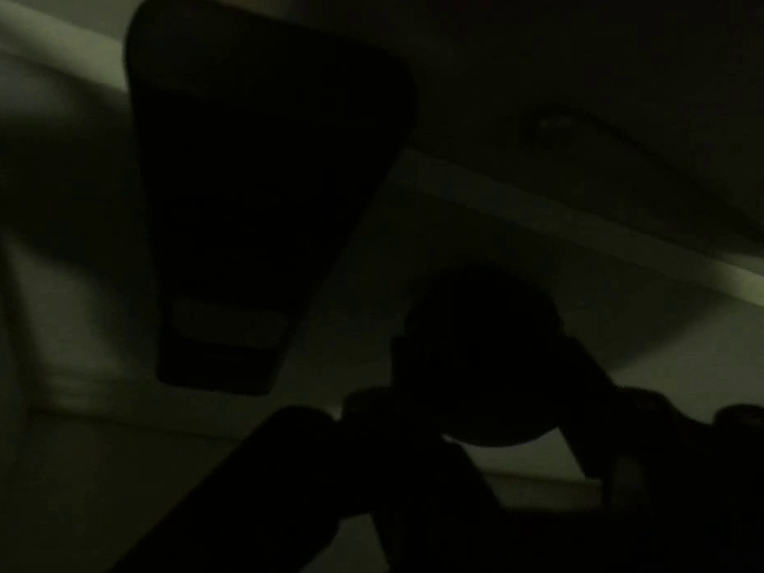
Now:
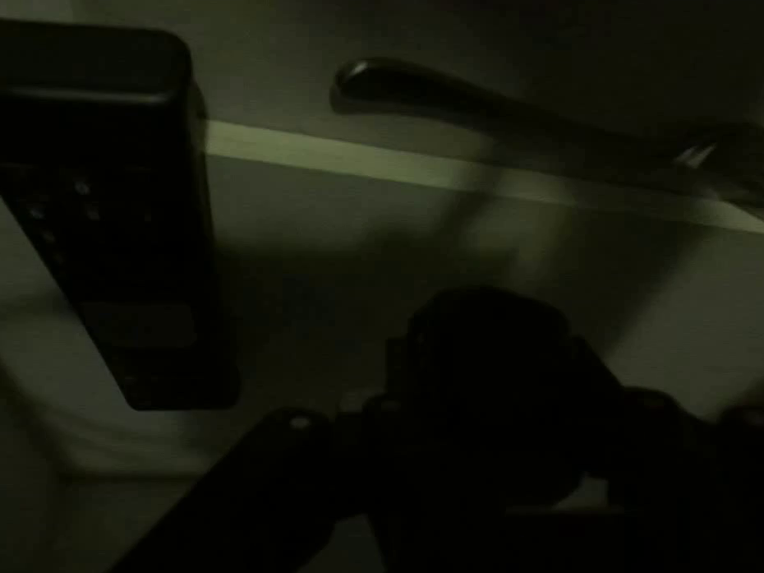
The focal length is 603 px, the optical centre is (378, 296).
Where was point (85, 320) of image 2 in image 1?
[167, 311]
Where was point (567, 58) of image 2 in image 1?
[762, 150]
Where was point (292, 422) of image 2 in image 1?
on the gripper
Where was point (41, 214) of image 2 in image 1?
[181, 215]
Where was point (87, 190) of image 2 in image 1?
[248, 203]
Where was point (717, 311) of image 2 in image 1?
[755, 383]
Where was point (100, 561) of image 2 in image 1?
[59, 503]
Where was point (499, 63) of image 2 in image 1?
[694, 141]
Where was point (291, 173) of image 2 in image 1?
[437, 205]
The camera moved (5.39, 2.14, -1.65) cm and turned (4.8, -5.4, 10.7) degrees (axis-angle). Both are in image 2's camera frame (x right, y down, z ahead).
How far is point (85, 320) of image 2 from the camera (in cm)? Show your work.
Match in image 1: (167, 311)
Lens distortion: small
With the camera's turn undone = (167, 311) rotated by (-4.8, 5.4, -10.7) degrees = (238, 393)
Parallax in x = 238 − 85 = 153 px
Pixels from centre = 238 − 378 = -140 px
Depth = (focal length × move right − pixels from centre × move ahead) / parallax = (603 × 5.39 − (-140) × (-1.65)) / 153 = (3250.17 − 231) / 153 = 3019.17 / 153 = 19.7 cm
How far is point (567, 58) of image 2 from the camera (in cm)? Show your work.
Match in image 1: (762, 150)
Lens distortion: small
With the camera's turn undone = (762, 150) rotated by (-4.8, 5.4, -10.7) degrees = (805, 118)
Parallax in x = 805 − 567 = 238 px
Pixels from centre = 805 − 378 = 427 px
Depth = (focal length × move right − pixels from centre × move ahead) / parallax = (603 × 5.39 − 427 × (-1.65)) / 238 = (3250.17 − (-704.55)) / 238 = 3954.72 / 238 = 16.6 cm
